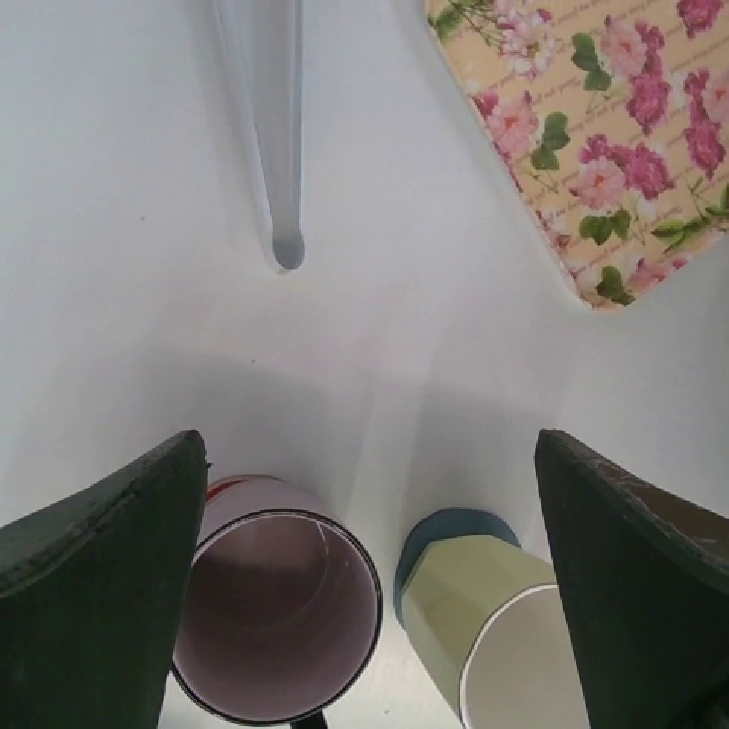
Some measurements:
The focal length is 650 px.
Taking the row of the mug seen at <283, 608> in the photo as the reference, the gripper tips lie above it.
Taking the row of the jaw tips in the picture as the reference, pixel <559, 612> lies below it.
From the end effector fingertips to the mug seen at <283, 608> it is 223 mm.
